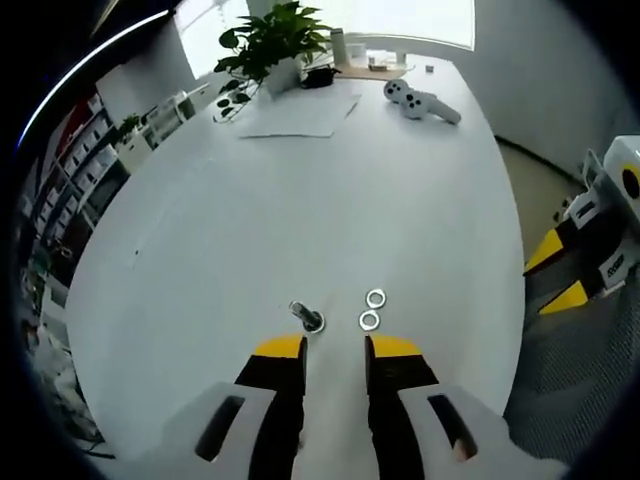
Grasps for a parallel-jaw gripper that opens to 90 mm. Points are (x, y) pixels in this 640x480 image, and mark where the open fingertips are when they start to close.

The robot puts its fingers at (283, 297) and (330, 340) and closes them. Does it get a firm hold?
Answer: Yes

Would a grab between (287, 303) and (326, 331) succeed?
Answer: Yes

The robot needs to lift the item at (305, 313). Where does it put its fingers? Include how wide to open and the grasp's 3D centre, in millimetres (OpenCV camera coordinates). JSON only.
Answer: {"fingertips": [[282, 329], [333, 302]], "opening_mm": 47, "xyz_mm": [-20, 58, 161]}

